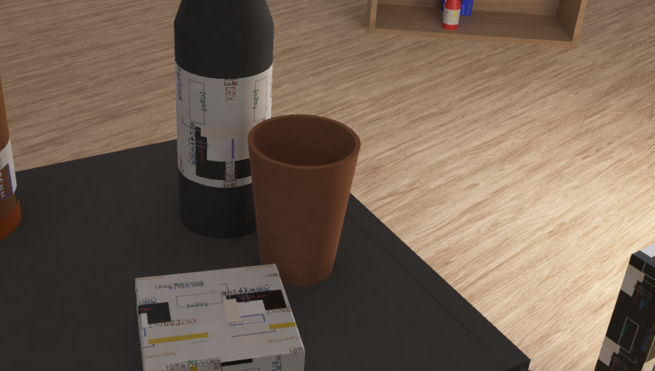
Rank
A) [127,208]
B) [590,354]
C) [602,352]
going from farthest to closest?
[590,354], [602,352], [127,208]

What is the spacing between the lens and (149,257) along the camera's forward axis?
1.728ft

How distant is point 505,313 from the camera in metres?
1.275

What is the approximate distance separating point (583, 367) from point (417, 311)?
774 mm

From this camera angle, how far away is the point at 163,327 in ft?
1.418

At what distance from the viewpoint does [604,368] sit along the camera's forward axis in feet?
3.317

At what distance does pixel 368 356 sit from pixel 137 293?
13.1 cm

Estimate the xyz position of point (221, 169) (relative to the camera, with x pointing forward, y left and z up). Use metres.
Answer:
(0.521, 0.066, 0.010)

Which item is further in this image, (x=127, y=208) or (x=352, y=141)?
(x=127, y=208)

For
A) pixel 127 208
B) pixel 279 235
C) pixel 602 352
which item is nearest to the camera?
pixel 279 235

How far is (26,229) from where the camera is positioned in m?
0.543

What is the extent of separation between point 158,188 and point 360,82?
1399mm

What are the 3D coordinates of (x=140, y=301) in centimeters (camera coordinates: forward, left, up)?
(44.8, 10.1, -6.2)

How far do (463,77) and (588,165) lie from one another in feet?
1.468

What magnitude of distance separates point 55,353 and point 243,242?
0.144m

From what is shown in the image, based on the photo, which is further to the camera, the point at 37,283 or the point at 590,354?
the point at 590,354

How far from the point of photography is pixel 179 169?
0.542 metres

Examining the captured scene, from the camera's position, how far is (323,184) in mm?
466

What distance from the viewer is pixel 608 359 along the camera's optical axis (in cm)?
100.2

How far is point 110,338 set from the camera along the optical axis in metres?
0.462

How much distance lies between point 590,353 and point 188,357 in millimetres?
929

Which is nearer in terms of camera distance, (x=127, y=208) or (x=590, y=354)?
(x=127, y=208)

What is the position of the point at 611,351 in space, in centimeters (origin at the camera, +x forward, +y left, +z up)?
(99.5, -33.9, -19.8)
